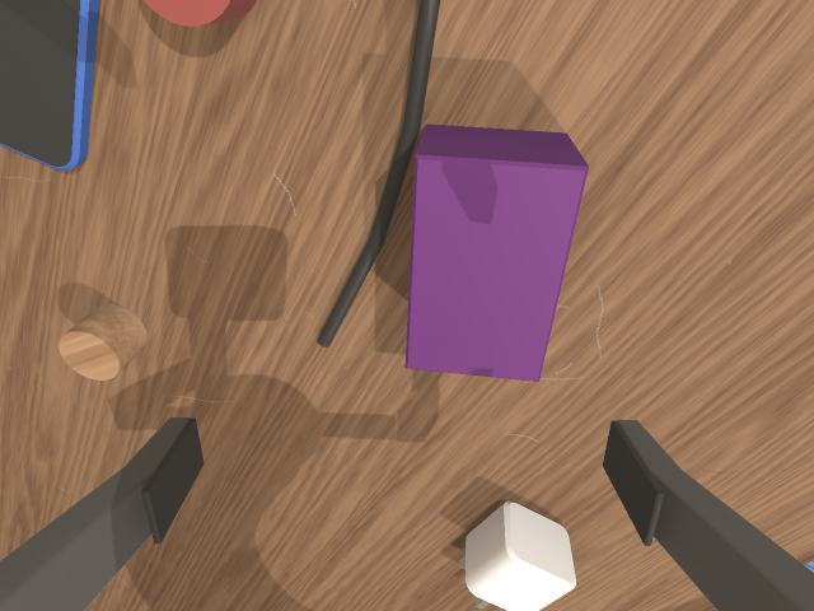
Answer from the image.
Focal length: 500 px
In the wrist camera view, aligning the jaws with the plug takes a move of 0.057 metres right and 0.144 metres down.
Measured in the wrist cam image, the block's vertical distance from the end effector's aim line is 0.027 metres up.
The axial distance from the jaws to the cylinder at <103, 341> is 0.109 metres.
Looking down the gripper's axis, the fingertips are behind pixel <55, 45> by 0.104 metres.
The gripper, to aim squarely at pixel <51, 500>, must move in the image down.
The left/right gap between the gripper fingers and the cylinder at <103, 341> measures 0.135 metres left.
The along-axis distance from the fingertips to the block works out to 0.060 metres.
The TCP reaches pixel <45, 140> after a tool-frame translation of 0.139 metres left, 0.055 metres up and 0.111 metres forward.
